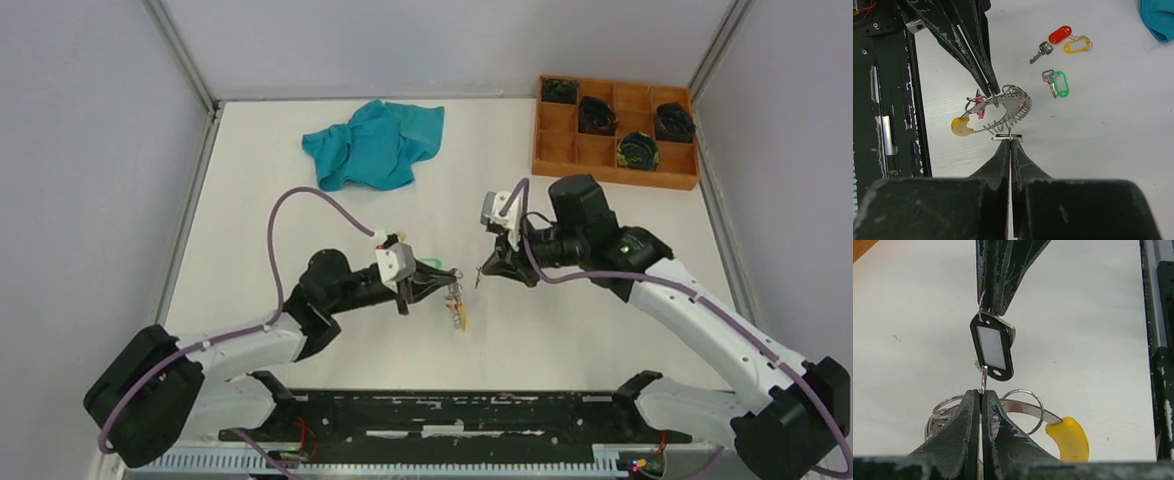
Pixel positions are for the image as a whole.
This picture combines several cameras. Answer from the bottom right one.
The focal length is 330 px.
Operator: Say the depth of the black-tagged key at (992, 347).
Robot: The camera is 17.3 centimeters from the black-tagged key at (992, 347).
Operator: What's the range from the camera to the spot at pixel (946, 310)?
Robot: Around 44.1 centimeters.
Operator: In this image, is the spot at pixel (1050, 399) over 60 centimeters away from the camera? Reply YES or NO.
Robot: NO
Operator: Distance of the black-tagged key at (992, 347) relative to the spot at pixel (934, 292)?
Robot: The distance is about 32.4 centimeters.
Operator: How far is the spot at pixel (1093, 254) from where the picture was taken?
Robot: 53.3 centimeters or so.
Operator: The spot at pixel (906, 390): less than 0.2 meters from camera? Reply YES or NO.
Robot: NO
